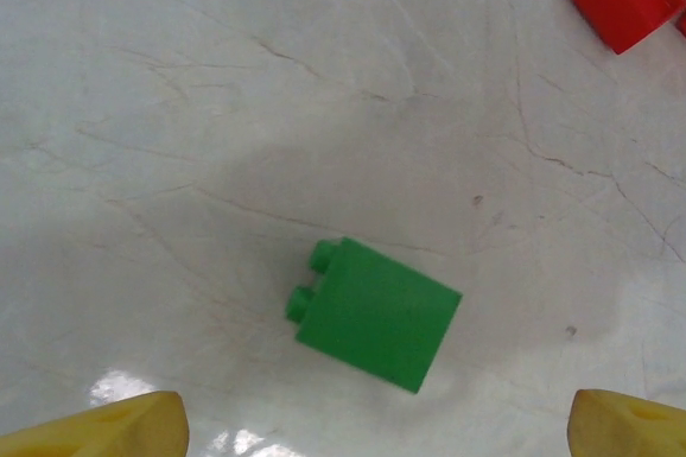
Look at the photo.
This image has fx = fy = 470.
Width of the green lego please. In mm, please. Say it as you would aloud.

thirty-nine millimetres

